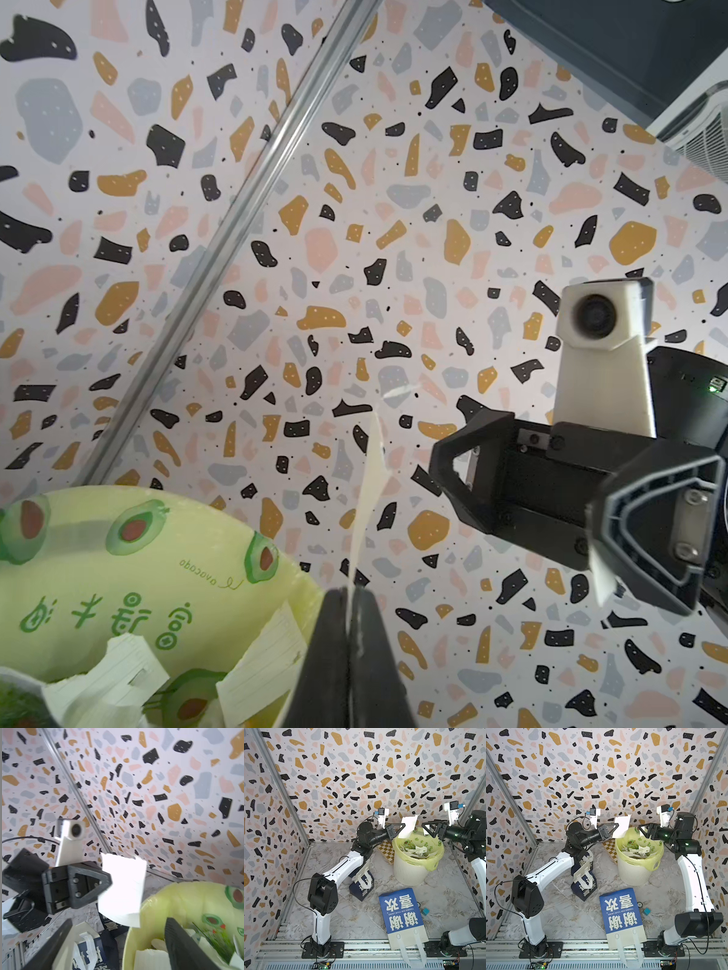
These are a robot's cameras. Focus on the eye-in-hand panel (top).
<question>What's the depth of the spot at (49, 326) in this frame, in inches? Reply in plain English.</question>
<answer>In this image, the depth of the spot at (49, 326) is roughly 17.4 inches.</answer>
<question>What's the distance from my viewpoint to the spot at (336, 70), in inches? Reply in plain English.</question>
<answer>The camera depth at the spot at (336, 70) is 23.3 inches.</answer>
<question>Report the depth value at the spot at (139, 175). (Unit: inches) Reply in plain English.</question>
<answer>The camera's distance to the spot at (139, 175) comes out to 17.2 inches.</answer>
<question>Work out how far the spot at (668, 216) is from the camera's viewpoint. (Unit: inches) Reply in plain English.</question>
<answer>The spot at (668, 216) sits 23.2 inches from the camera.</answer>
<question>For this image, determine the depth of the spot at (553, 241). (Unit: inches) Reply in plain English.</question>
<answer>In camera coordinates, the spot at (553, 241) has a depth of 23.6 inches.</answer>
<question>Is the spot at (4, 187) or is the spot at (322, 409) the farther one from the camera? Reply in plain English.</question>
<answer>Comparing how far the spot at (4, 187) and the spot at (322, 409) are from the camera, the farther is the spot at (322, 409).</answer>
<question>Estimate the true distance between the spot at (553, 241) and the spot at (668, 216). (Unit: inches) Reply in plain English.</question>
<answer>Measured in 3D, the distance from the spot at (553, 241) to the spot at (668, 216) is 6.1 inches.</answer>
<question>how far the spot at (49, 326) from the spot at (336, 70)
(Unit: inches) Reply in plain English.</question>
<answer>Straight-line distance, the spot at (49, 326) to the spot at (336, 70): 19.3 inches.</answer>
